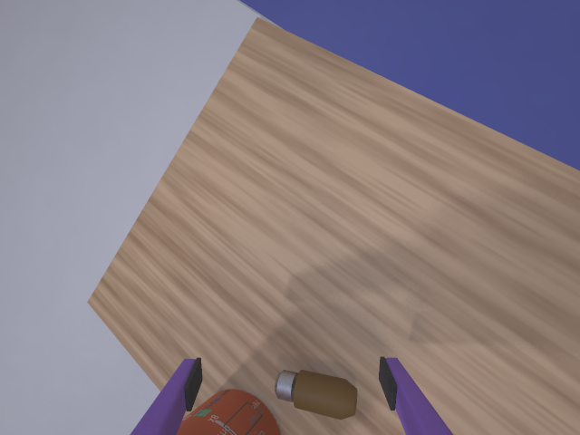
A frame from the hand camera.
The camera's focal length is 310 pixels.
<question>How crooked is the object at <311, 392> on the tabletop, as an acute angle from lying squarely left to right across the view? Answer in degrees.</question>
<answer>4</answer>
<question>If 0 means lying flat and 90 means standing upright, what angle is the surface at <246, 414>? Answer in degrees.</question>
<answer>90</answer>
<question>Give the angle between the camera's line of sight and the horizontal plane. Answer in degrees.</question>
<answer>69</answer>
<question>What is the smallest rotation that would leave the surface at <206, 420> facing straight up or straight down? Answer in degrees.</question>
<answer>90</answer>
